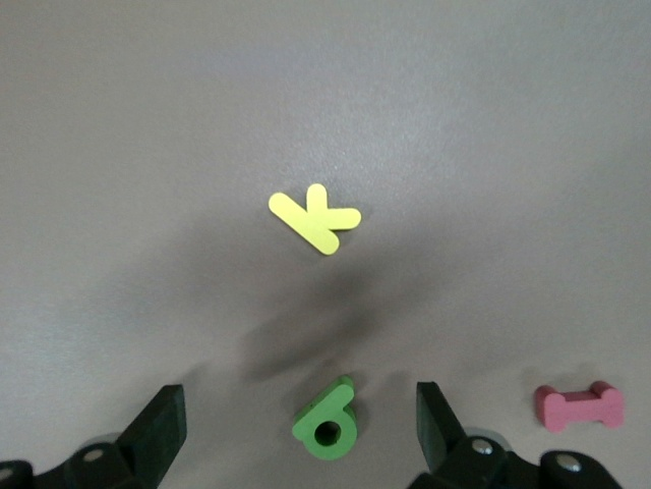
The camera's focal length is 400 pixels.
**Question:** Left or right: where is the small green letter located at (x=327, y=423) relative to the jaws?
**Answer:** right

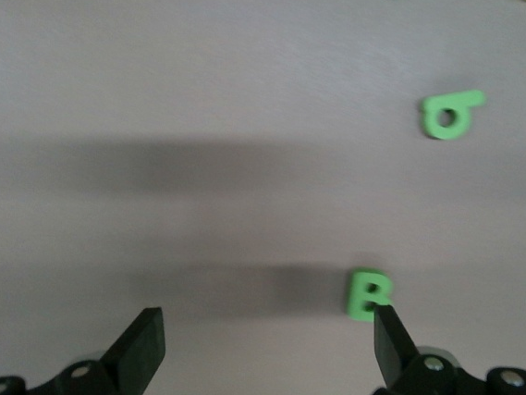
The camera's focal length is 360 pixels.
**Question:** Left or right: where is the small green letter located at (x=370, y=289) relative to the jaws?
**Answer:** right

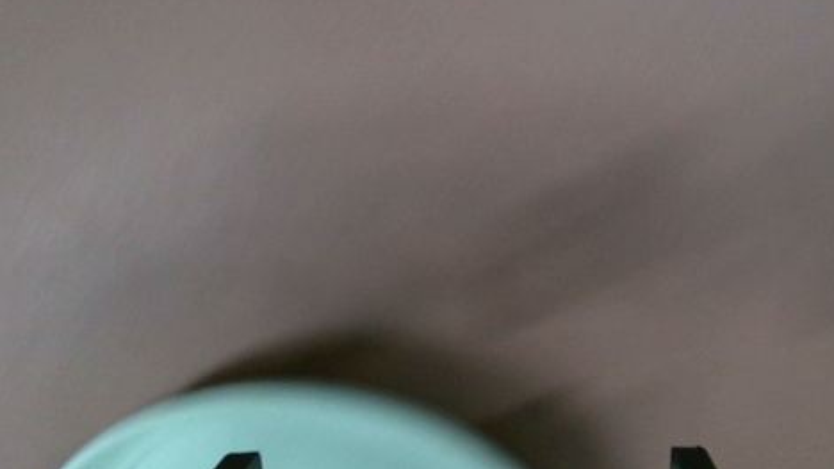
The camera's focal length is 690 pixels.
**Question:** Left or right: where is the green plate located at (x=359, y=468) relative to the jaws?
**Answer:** left

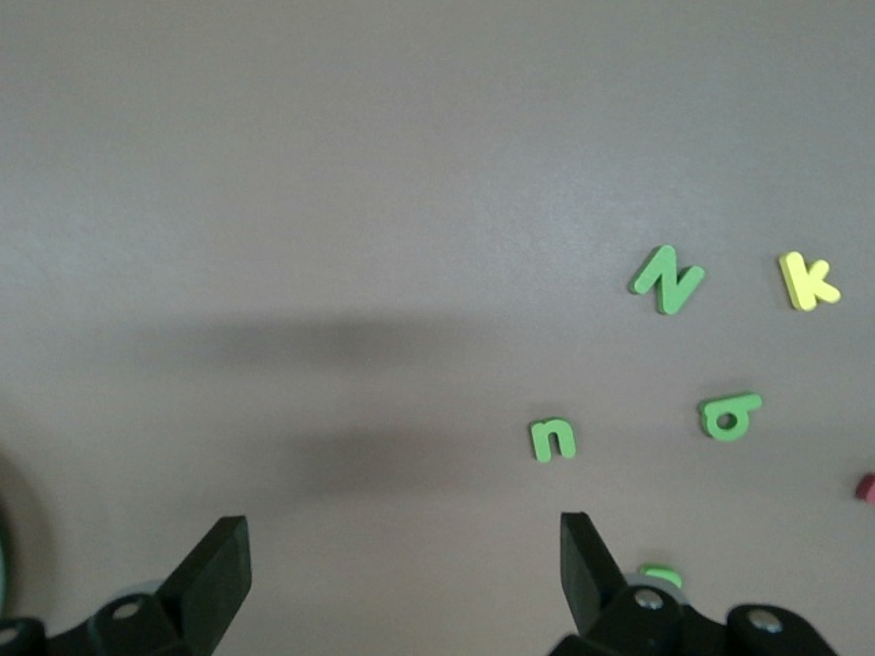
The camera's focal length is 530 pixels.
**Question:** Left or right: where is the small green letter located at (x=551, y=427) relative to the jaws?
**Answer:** right

